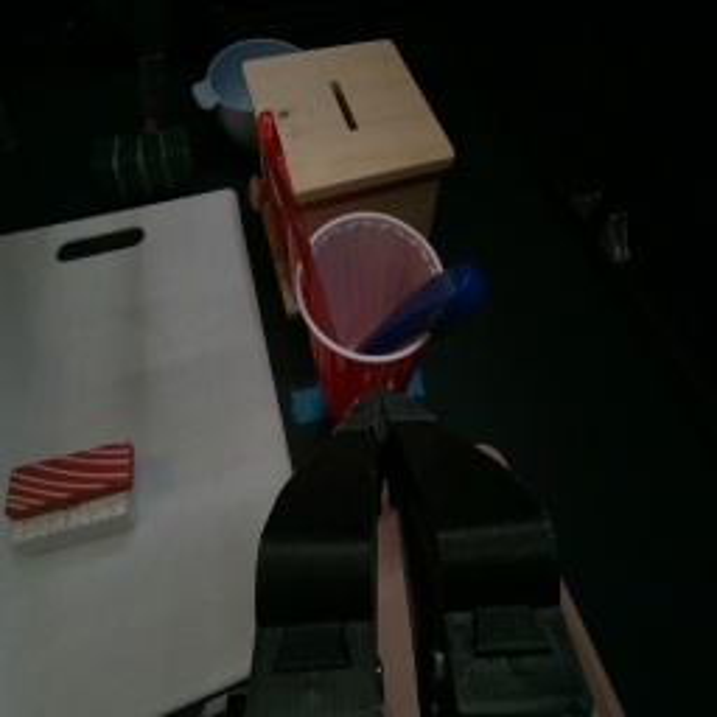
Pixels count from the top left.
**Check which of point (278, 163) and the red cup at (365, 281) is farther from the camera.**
I'd go with the red cup at (365, 281).

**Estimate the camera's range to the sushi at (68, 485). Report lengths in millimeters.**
About 285mm from the camera.

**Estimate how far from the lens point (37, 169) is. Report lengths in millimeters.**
Close to 472mm.

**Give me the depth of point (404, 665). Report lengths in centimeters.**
27.6cm, roughly.

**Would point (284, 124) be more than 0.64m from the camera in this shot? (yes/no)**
no

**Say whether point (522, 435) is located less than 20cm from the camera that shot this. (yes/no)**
no

